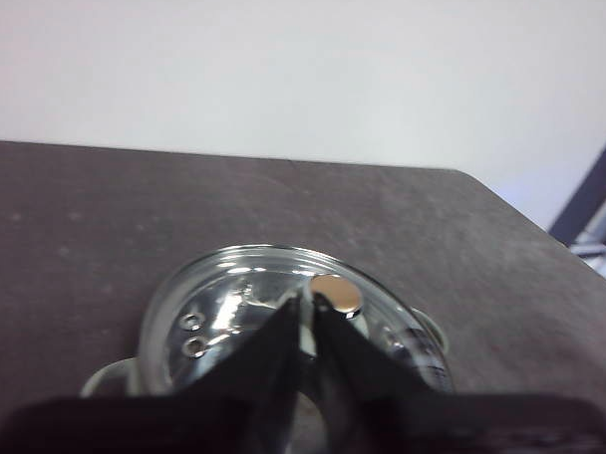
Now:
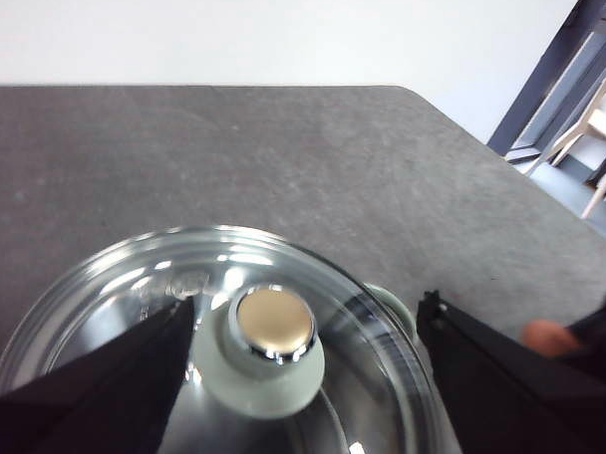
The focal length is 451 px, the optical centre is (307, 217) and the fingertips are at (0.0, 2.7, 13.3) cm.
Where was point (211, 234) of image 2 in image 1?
[290, 253]
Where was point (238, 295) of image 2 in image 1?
[310, 277]
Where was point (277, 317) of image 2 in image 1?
[336, 292]
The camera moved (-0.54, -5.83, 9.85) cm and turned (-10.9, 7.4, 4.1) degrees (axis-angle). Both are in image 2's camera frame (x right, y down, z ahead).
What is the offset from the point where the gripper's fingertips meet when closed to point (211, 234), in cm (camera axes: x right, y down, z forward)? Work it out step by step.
In image 1: (290, 253)
Lens distortion: small
Corrected for the turn = (290, 253) rotated by (10.9, -7.4, -4.1) degrees = (230, 170)
Disparity in y = 170 - 234 = -64 px
Pixels from centre = 170 - 217 = -47 px
Depth = (focal length * move down - pixels from centre * move ahead) / disparity = (451 * (-5.83) - (-47) * 9.85) / (-64) = (-2629.33 - (-462.95)) / (-64) = -2166.38 / (-64) = 33.8 cm
Right of the camera = (x - centre x) * depth / focal length = (211 - 307) * 33.8 / 451 = -7.2 cm
Down from the camera = (y - centre y) * depth / focal length = (234 - 217) * 33.8 / 451 = 1.3 cm
Offset = (right, down, depth) - fingertips = (-7.2, 1.3, 33.8) - (0.0, 2.7, 13.3) = (-7.2, -1.4, 20.5) cm
Between the fingers? no
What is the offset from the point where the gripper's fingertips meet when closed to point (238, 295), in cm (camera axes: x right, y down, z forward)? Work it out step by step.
In image 1: (310, 277)
Lens distortion: small
Corrected for the turn = (310, 277) rotated by (10.9, -7.4, -4.1) degrees = (253, 193)
Disparity in y = 193 - 295 = -102 px
Pixels from centre = 193 - 217 = -24 px
Depth = (focal length * move down - pixels from centre * move ahead) / disparity = (451 * (-5.83) - (-24) * 9.85) / (-102) = (-2629.33 - (-236.4)) / (-102) = -2392.93 / (-102) = 23.5 cm
Right of the camera = (x - centre x) * depth / focal length = (238 - 307) * 23.5 / 451 = -3.6 cm
Down from the camera = (y - centre y) * depth / focal length = (295 - 217) * 23.5 / 451 = 4.1 cm
Offset = (right, down, depth) - fingertips = (-3.6, 4.1, 23.5) - (0.0, 2.7, 13.3) = (-3.6, 1.4, 10.2) cm
Between the fingers? no
